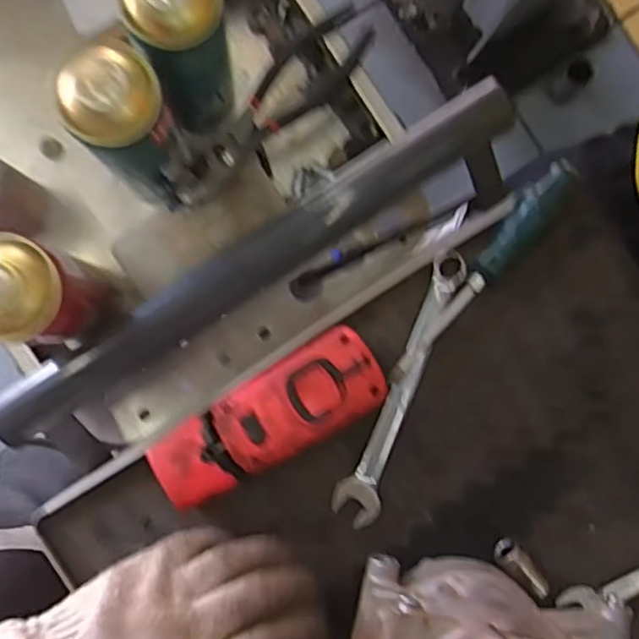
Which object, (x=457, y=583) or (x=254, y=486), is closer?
(x=457, y=583)

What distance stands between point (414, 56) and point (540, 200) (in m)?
0.975

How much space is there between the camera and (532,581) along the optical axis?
456 millimetres

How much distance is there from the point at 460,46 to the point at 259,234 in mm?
953

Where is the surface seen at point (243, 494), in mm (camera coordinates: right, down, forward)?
(-56, 129, 473)

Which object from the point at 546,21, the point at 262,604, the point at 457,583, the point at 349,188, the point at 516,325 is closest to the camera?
the point at 262,604

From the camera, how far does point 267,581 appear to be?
35.6 centimetres

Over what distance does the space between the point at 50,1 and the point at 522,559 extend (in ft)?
1.871

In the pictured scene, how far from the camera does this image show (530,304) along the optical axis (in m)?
0.460

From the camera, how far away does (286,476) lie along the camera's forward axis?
46.8 centimetres

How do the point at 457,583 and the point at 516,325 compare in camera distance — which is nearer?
the point at 457,583

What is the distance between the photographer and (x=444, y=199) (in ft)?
1.825

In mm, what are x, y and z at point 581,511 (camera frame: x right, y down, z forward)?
(192, 141, 470)

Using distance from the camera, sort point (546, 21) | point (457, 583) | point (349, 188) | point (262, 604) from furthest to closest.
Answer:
1. point (546, 21)
2. point (349, 188)
3. point (457, 583)
4. point (262, 604)

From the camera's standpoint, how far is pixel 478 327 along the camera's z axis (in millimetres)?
466

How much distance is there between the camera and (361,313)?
465 mm

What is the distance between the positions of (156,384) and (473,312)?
268 millimetres

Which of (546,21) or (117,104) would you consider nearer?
(117,104)

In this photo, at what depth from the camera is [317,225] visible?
506mm

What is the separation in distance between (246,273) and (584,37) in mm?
1137

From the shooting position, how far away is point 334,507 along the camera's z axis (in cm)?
45.3

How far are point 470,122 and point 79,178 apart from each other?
1.048ft

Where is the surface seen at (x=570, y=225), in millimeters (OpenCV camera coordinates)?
(179, -67, 458)
